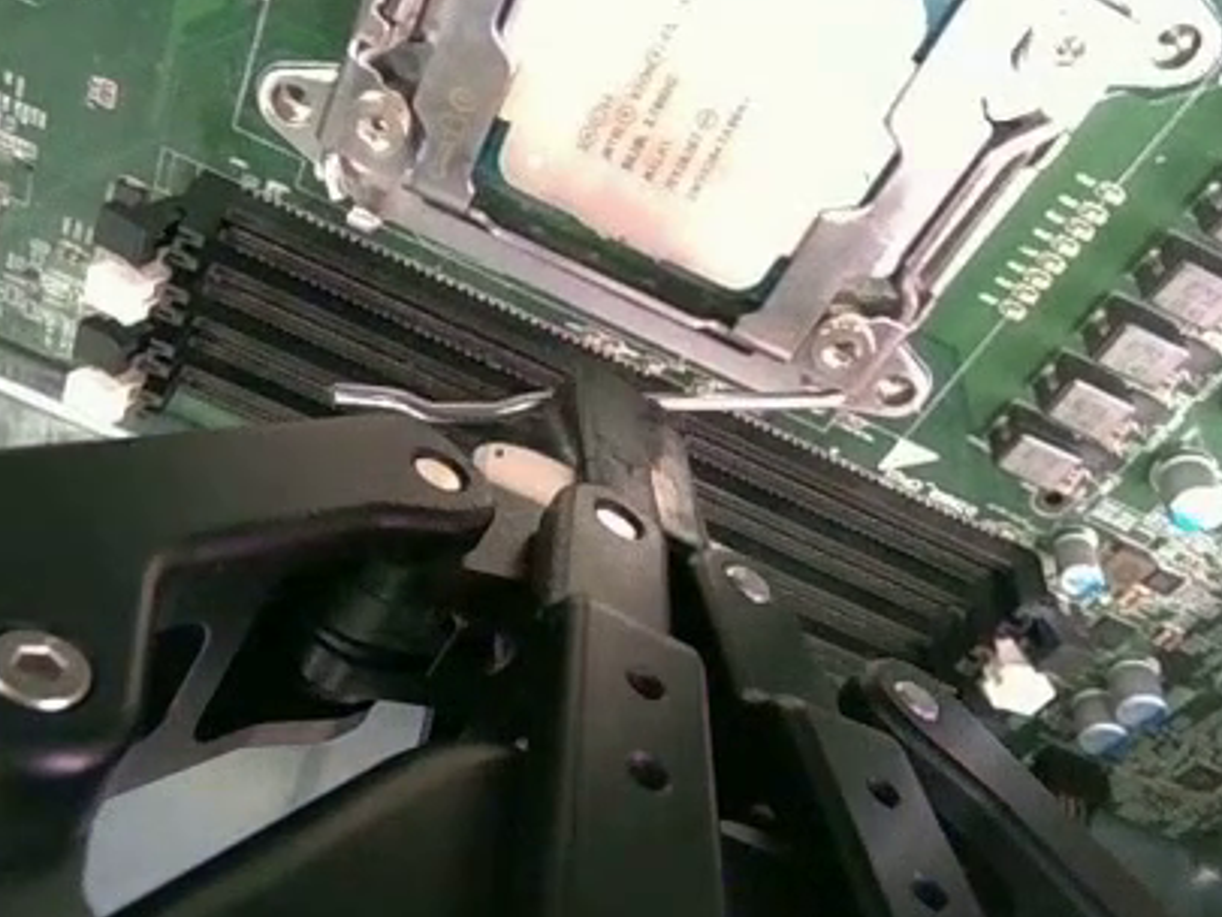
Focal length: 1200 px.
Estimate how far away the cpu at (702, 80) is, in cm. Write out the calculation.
Real size: about 4.9 cm
Edges: (520, 2), (885, 160)
Apparent size = sqrt((885 - 520)^2 + (160 - 2)^2) = 398 px
Distance from the camera = focal length * real size / apparent size = 1200 * 4.9 / 398 = 14.8 cm
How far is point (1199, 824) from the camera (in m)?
0.228
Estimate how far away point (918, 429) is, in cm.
18.1
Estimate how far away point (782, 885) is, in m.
0.092
